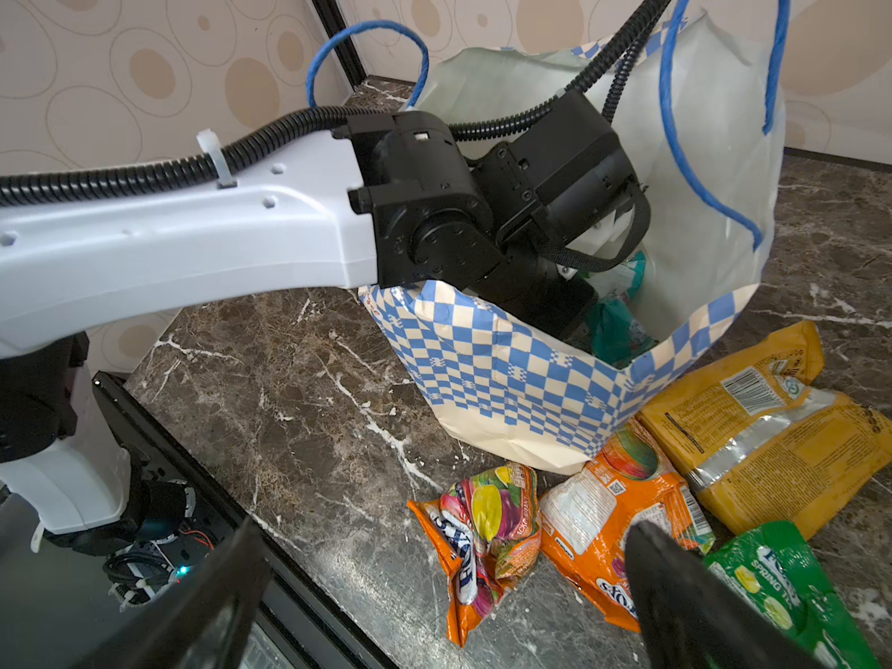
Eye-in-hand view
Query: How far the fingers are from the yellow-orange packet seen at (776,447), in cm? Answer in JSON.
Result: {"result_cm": 38.0}
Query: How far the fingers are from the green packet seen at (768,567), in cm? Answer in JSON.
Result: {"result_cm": 33.8}
